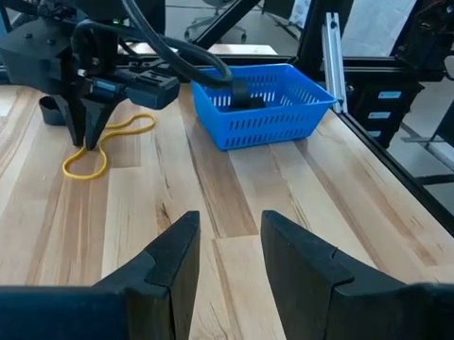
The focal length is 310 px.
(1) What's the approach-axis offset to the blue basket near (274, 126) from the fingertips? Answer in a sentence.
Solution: Counting only the direction the gripper points, the blue basket is ahead of the jaw tips by 0.253 m.
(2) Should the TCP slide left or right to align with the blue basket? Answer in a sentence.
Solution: In the photo, the blue basket is found to the right of the gripper.
